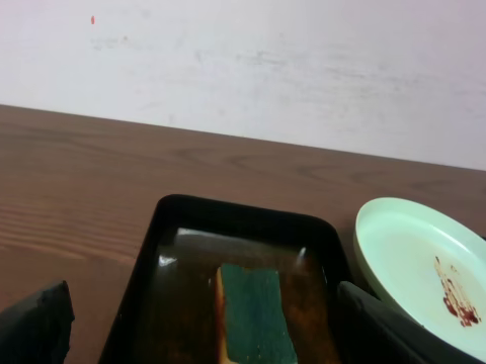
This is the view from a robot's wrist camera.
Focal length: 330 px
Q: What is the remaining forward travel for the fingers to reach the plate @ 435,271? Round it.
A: 19 centimetres.
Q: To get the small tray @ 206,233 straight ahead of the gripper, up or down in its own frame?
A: Down.
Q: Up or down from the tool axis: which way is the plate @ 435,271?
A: Down.
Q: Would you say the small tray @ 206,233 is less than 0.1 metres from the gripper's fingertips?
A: Nope.
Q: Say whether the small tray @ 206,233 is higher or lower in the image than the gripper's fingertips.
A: Higher.
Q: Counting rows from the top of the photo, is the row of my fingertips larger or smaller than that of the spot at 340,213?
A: Larger.
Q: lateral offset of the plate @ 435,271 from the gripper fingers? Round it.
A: Right by 24 centimetres.
